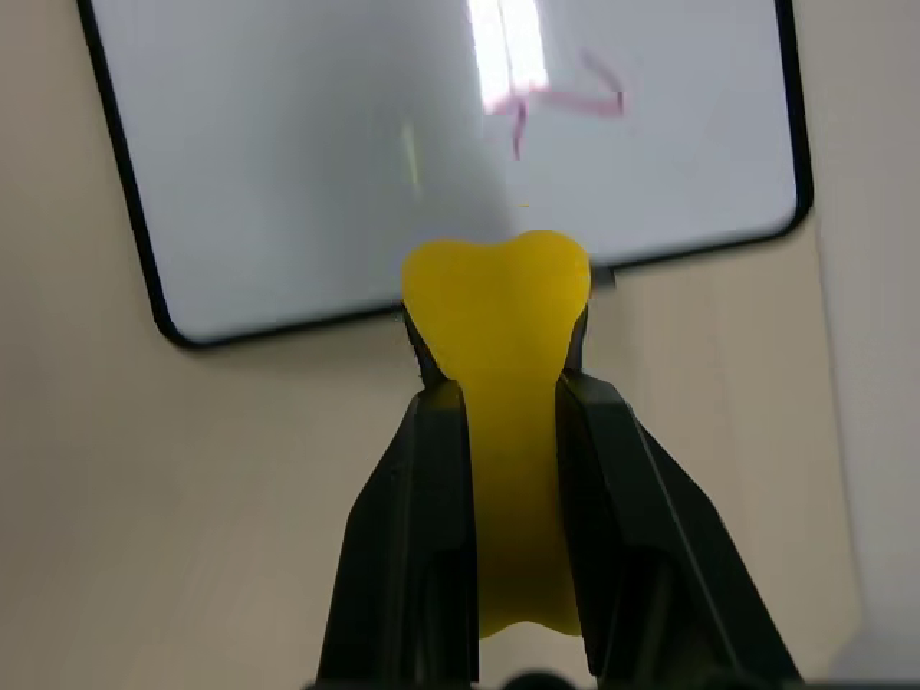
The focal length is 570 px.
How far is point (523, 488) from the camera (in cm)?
8.4
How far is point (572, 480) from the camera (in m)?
0.077
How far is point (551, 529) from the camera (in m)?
0.081
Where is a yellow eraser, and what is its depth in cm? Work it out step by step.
Location: (500, 322)
Edge pixels: (496, 243), (496, 631)
Size in pixels = 631 - 243 = 388 px
Actual size ≈ 6.4 cm
Distance from the camera = focal length × actual size / size in pixels = 570 × 6.4 / 388 = 9.4 cm
